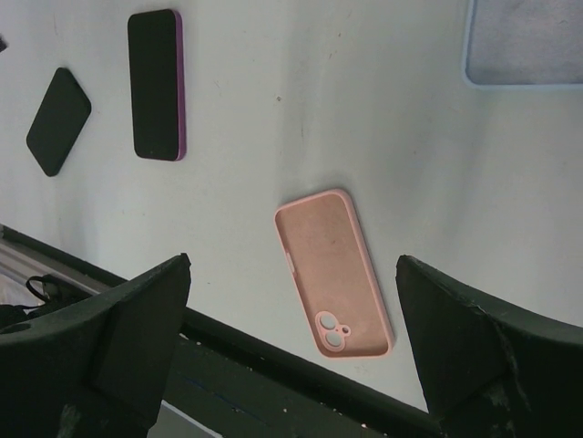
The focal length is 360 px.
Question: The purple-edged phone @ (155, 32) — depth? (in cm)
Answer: 35.4 cm

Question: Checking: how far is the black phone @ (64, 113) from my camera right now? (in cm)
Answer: 45.1 cm

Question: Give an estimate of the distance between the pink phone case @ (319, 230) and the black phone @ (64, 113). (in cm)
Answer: 37.4 cm

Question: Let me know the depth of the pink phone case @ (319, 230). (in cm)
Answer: 31.7 cm

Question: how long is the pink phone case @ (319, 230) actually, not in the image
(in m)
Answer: 0.152 m

